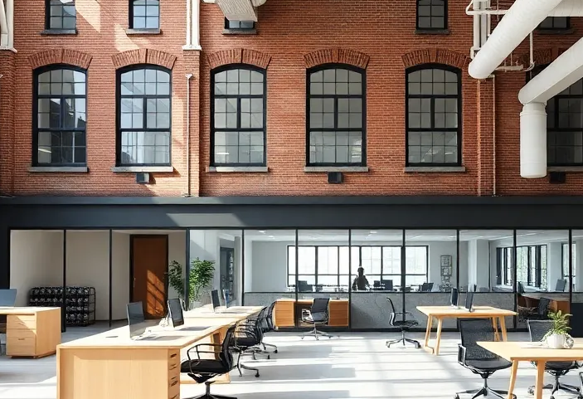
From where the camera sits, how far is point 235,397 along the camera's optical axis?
8.22 metres

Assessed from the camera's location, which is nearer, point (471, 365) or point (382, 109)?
point (471, 365)

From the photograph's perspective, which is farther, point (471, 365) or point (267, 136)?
point (267, 136)

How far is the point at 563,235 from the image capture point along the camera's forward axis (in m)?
15.6

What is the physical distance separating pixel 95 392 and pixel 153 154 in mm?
9621

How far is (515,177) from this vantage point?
15.6 m

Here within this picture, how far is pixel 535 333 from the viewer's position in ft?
27.9

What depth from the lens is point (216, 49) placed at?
16.2 metres

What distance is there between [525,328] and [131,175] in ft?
29.3

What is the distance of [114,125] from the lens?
1620 cm

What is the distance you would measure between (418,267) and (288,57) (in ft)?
17.3

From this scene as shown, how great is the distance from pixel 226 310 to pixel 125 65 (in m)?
6.85

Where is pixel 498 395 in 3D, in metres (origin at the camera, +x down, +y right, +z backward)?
(2.25, 2.38, -8.37)

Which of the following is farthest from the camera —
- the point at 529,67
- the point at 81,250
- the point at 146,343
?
the point at 81,250

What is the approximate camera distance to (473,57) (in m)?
15.1

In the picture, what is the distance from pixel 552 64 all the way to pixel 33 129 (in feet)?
35.1

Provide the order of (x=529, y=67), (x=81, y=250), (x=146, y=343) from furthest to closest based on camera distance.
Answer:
1. (x=81, y=250)
2. (x=529, y=67)
3. (x=146, y=343)

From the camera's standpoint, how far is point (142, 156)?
16.2m

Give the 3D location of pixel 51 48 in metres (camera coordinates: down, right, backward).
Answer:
(-3.20, -5.08, -16.46)

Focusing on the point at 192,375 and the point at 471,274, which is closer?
the point at 192,375

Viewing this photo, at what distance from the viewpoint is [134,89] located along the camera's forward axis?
16.4m

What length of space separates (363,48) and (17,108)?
7.50 m

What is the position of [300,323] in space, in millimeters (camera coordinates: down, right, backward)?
(2635, 201, -15866)
